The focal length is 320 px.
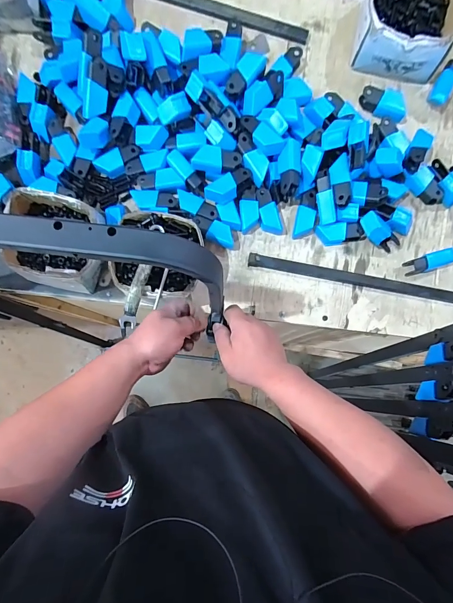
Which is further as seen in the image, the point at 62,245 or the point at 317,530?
the point at 62,245

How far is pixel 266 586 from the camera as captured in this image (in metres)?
0.17

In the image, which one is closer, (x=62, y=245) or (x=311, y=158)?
(x=62, y=245)

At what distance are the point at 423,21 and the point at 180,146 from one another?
503 mm

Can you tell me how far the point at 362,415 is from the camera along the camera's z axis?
1.163ft

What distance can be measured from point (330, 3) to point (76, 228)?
2.402 feet

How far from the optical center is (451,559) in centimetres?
21.5

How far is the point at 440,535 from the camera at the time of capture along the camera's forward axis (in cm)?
24.8

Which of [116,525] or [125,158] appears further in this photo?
[125,158]

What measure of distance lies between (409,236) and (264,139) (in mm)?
328

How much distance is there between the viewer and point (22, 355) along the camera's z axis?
1338 millimetres

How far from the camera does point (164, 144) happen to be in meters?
0.68

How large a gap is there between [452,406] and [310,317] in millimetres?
276

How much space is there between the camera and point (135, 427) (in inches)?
12.90

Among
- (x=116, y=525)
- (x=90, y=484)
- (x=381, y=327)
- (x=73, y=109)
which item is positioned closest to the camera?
(x=116, y=525)

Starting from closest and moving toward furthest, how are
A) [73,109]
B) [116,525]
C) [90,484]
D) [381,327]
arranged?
1. [116,525]
2. [90,484]
3. [381,327]
4. [73,109]

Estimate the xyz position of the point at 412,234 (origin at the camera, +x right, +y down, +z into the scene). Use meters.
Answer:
(0.359, -0.106, 0.683)

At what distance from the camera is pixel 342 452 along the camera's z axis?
1.082ft

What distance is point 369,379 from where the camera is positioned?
764 millimetres

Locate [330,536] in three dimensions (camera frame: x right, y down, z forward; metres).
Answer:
(0.082, 0.188, 0.217)

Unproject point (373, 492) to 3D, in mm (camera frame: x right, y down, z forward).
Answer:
(148, 197, 288)

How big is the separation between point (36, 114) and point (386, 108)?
64.0 cm

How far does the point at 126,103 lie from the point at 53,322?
553 millimetres
